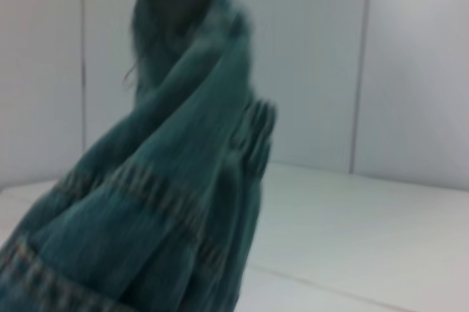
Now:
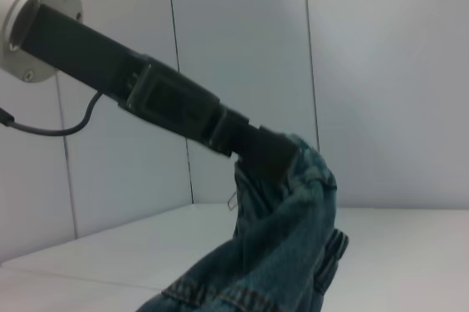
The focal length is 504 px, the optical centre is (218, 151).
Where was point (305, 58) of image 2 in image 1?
[355, 11]
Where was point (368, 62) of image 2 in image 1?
[426, 22]
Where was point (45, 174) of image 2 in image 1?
[57, 104]
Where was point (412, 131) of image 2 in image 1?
[464, 105]
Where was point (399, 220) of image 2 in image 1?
[436, 201]
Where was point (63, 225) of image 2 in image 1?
[72, 161]
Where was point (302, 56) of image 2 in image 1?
[352, 7]
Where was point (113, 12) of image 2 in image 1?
out of view
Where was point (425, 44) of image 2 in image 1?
out of view
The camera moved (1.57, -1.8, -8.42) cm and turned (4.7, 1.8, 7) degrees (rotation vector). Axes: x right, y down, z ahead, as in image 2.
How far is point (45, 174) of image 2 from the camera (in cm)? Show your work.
In image 1: (57, 104)
Lens distortion: small
Without the rotation = (57, 104) rotated by (-4.7, -1.8, -7) degrees = (38, 166)
Disparity in y = 166 − 174 = -8 px, too small to triangulate
Estimated depth ≈ 101.2 cm
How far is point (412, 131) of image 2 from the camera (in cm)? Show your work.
In image 1: (464, 105)
Lens distortion: small
Without the rotation = (464, 105) rotated by (-4.7, -1.8, -7) degrees = (438, 119)
Disparity in x = 438 − 412 = 26 px
Pixels from centre = 438 − 218 = 220 px
Depth = (focal length × move right − pixels from centre × move ahead) / disparity = (504 × 1.57 − 220 × (-8.42)) / 26 = (791.28 − (-1852.4)) / 26 = 2643.68 / 26 = 101.7 cm
